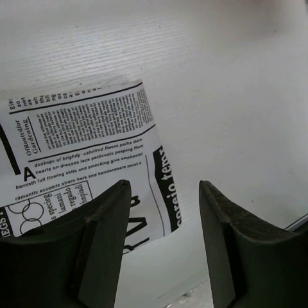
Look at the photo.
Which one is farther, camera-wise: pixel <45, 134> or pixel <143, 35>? Pixel <143, 35>.
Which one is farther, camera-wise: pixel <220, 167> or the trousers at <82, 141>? Pixel <220, 167>.
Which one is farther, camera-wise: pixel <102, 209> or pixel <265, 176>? Pixel <265, 176>.
